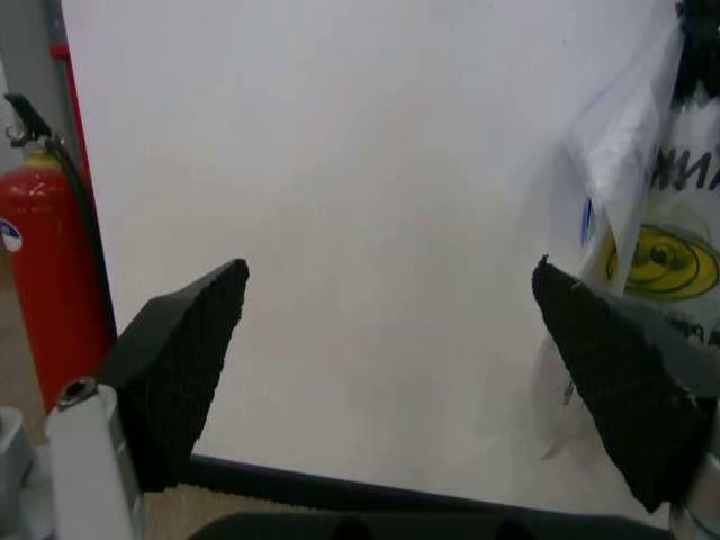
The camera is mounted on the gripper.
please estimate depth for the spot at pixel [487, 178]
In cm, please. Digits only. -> 46.5
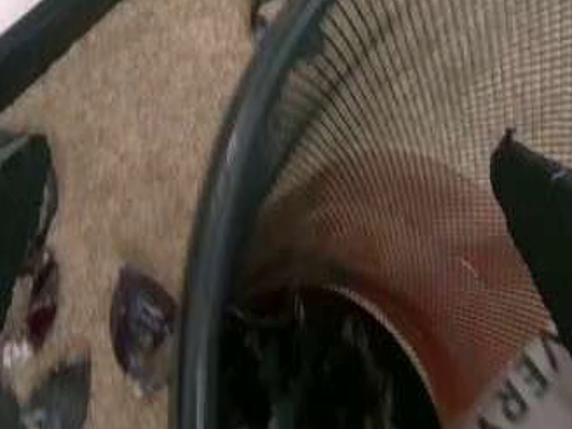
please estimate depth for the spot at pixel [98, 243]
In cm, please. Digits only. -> 37.3
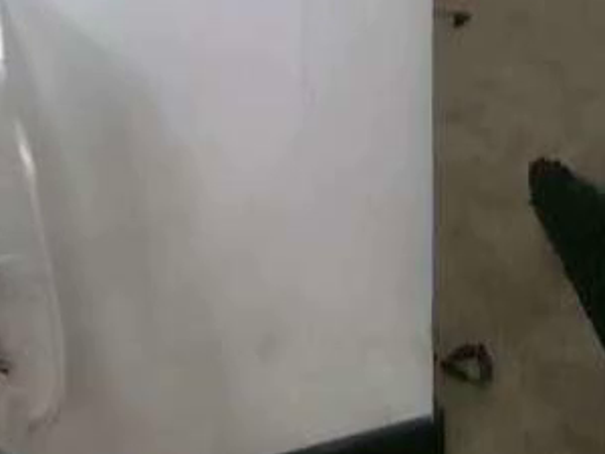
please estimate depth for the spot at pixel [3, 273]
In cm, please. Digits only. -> 49.6
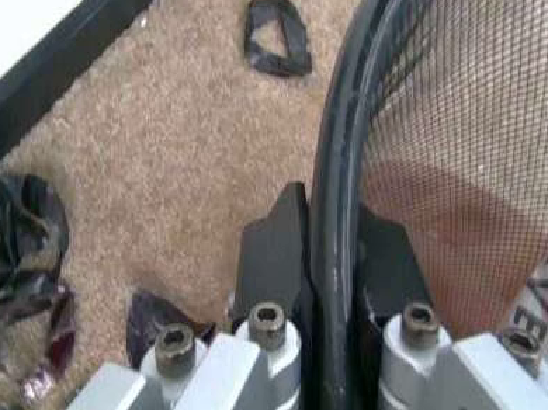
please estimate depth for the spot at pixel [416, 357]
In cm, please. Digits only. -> 8.6
